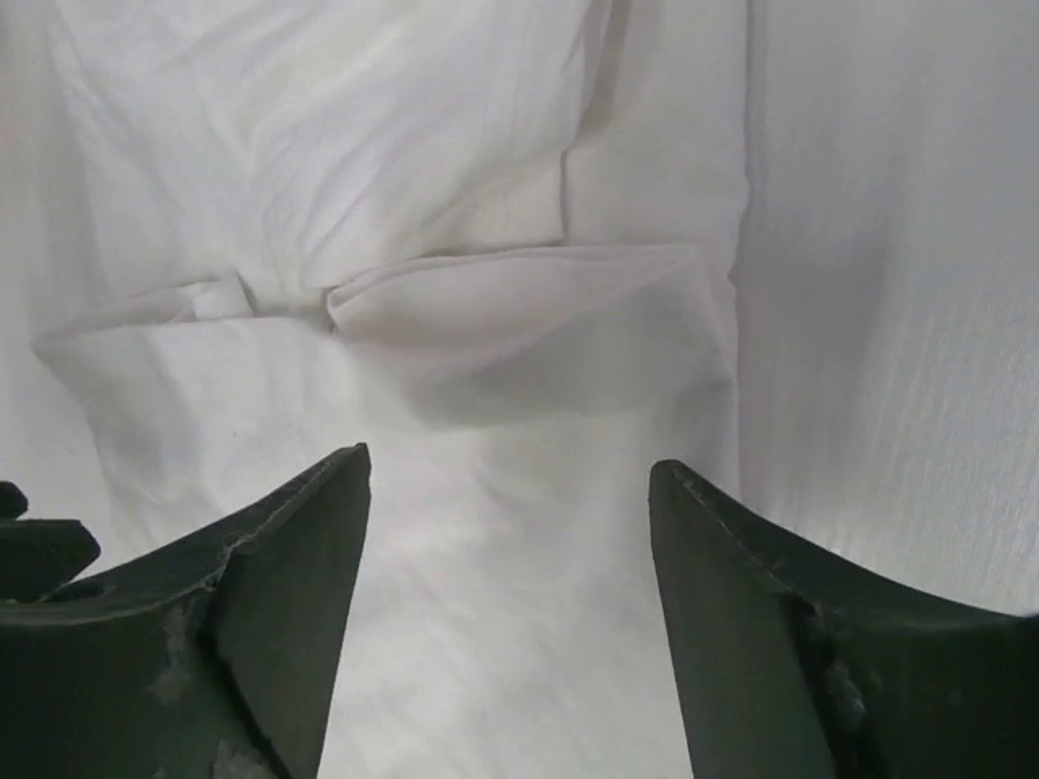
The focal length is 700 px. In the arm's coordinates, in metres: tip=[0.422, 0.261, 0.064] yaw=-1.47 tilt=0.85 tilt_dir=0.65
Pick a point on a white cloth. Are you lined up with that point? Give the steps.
White cloth: at (523, 369)
Spot straight below the gripper: (593, 430)
Offset right in the image: about -0.021 m
Offset up in the image: about 0.015 m
Image right, in the arm's axes = (cos(yaw), sin(yaw)) = (cos(-1.47), sin(-1.47)) = (0.101, -0.995)
Image up, in the arm's axes = (-sin(yaw), cos(yaw)) = (0.995, 0.101)
Move = offset right * image right + offset up * image up = -0.021 * (0.101, -0.995) + 0.015 * (0.995, 0.101) = (0.013, 0.022) m
Goal = tip + move = (0.422, 0.261) + (0.013, 0.022) = (0.435, 0.283) m
Length of the move = sqrt(0.013^2 + 0.022^2) = 0.026 m
Lined up (within 0.02 m)? 0.026 >= 0.02, so no
